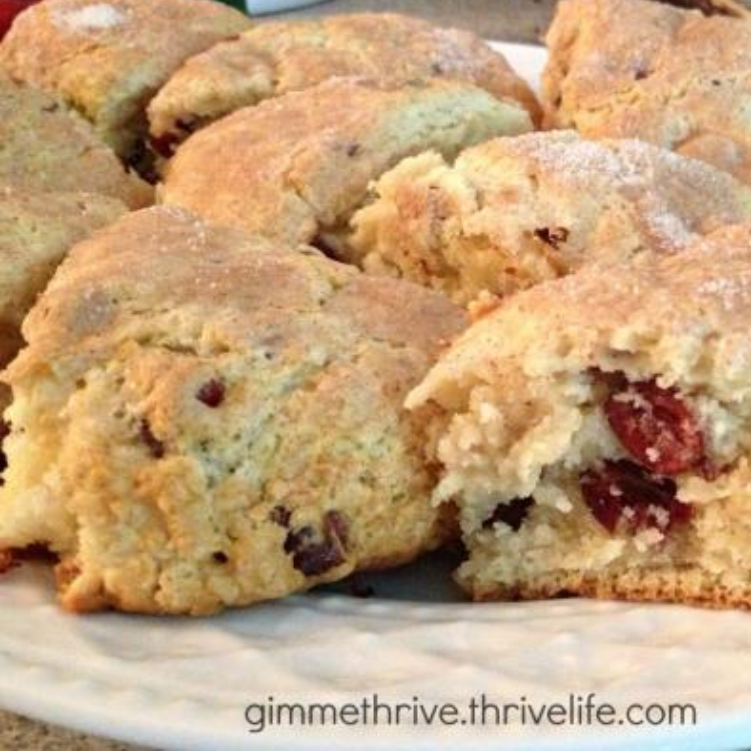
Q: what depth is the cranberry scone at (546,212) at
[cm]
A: 32.7 centimetres
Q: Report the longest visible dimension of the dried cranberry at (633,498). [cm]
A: 1.7 centimetres
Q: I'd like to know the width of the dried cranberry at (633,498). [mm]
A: 10 millimetres
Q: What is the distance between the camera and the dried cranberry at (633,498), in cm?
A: 28.7 centimetres
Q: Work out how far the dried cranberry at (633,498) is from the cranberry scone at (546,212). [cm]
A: 6.2 centimetres
